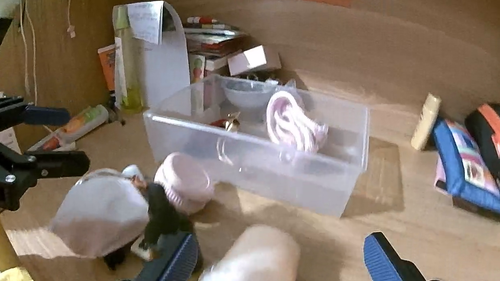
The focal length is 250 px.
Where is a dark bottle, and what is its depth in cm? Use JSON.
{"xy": [161, 210], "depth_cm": 15.3}
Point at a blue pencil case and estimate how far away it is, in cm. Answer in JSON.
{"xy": [466, 166], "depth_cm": 26.0}
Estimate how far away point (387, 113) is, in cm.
42.6
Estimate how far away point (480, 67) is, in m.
0.302
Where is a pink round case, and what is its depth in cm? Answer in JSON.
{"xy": [185, 184], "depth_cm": 22.0}
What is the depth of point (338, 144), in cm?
37.9
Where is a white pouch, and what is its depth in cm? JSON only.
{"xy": [100, 214], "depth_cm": 17.1}
